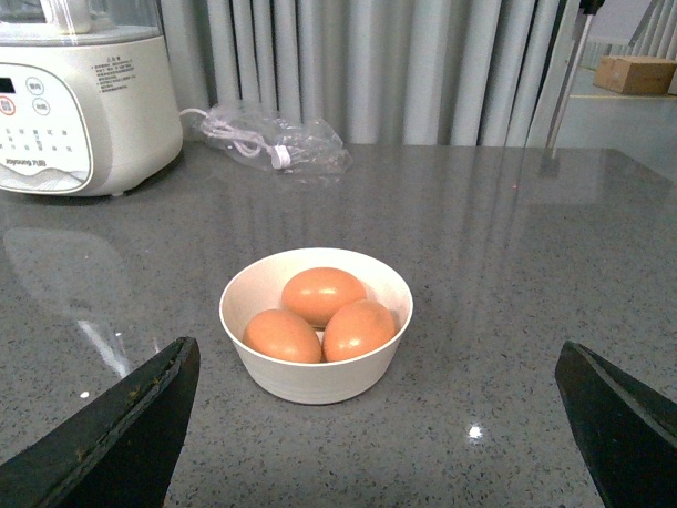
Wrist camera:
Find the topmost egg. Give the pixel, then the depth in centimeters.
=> (322, 295), 29.0 cm
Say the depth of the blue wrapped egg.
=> Not in this picture
